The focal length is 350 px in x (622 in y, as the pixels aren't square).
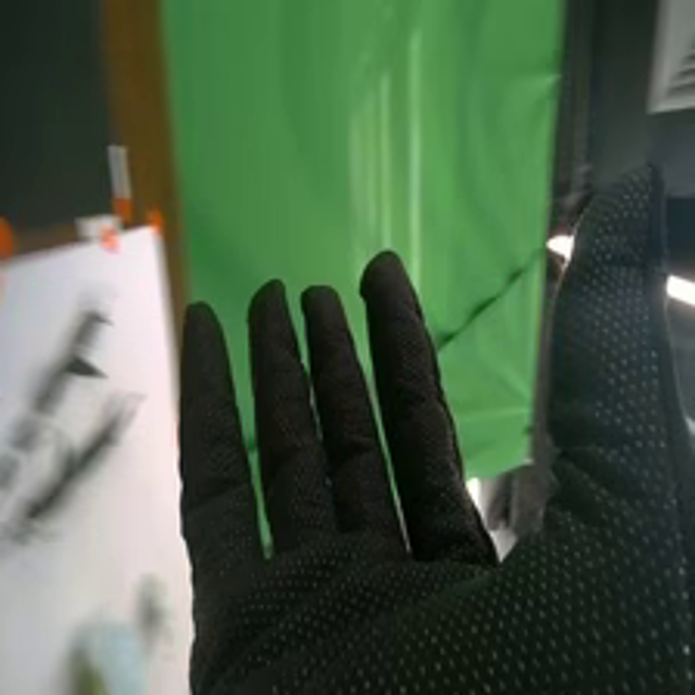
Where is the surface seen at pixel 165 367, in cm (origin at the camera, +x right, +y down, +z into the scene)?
(-21.3, 1.5, 40.2)

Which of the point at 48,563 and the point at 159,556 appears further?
the point at 159,556

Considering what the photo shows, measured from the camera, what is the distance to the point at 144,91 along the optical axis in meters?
0.385

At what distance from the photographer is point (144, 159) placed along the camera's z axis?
0.376 m

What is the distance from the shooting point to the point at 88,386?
10.52 inches

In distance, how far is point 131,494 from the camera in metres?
0.319

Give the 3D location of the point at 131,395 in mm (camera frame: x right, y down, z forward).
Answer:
(-206, 27, 327)

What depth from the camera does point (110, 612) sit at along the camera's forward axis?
0.913ft

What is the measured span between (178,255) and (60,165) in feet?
0.681

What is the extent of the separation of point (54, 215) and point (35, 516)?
11.5 centimetres

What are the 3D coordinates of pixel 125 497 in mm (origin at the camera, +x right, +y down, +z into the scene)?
(-200, 76, 309)

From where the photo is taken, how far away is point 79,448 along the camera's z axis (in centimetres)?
25.3

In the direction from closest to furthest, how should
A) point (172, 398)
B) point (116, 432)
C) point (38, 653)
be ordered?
point (38, 653) → point (116, 432) → point (172, 398)

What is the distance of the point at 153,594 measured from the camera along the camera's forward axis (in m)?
0.348

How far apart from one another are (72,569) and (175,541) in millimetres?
170

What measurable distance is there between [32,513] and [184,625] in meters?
0.243

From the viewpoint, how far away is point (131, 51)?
14.25 inches

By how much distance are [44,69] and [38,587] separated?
19.5 centimetres

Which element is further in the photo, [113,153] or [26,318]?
[113,153]

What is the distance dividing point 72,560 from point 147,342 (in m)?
0.149

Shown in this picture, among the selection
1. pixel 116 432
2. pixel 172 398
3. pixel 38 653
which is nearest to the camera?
pixel 38 653

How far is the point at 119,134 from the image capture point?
0.330m

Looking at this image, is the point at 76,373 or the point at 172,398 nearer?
the point at 76,373
